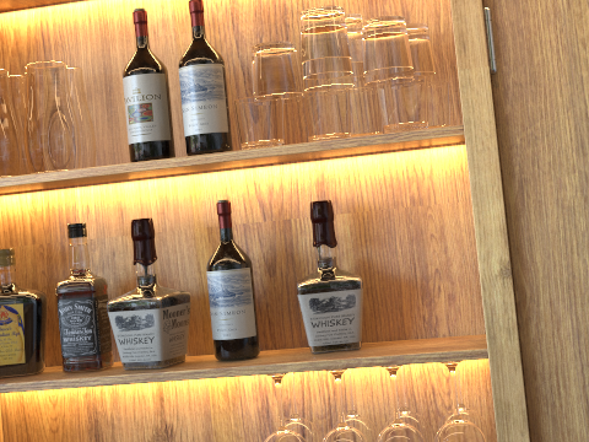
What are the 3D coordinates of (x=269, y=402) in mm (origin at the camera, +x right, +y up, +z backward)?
(-49, -352, -2149)

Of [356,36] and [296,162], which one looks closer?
[356,36]

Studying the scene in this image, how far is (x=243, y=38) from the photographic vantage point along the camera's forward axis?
2.15 metres

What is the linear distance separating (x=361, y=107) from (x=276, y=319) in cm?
45

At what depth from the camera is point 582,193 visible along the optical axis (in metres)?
1.82

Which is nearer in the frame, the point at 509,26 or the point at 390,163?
the point at 509,26

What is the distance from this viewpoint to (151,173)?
208cm

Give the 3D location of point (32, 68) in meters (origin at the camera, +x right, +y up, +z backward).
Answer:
(-0.49, 0.29, -2.02)

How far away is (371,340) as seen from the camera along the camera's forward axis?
2.11m

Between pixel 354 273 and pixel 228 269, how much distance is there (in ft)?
0.76

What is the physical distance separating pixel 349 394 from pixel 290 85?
23.4 inches

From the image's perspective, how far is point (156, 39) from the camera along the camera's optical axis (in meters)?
2.18

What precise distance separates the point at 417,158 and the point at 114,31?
2.20ft

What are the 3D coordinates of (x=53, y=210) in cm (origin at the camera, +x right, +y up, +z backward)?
(-50, 2, -223)

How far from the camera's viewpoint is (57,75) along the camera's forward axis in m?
2.03

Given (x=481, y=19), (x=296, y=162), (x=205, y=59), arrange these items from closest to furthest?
(x=481, y=19) → (x=205, y=59) → (x=296, y=162)

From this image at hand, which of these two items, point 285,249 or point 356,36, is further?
point 285,249

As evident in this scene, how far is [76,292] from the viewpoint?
206 centimetres

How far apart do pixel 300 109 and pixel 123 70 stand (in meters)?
0.35

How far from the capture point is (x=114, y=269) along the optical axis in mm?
2206

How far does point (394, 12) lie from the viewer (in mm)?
2090

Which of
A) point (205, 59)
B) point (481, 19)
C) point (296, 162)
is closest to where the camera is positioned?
point (481, 19)

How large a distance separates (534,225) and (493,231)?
7 cm
